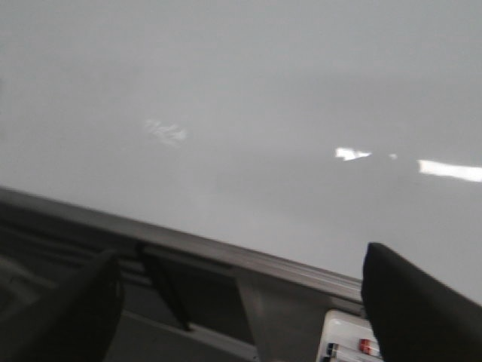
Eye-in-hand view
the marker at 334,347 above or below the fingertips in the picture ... below
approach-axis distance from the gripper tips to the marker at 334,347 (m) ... 0.219
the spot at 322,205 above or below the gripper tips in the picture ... above
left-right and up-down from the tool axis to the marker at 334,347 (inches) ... right 4.0, down 10.1
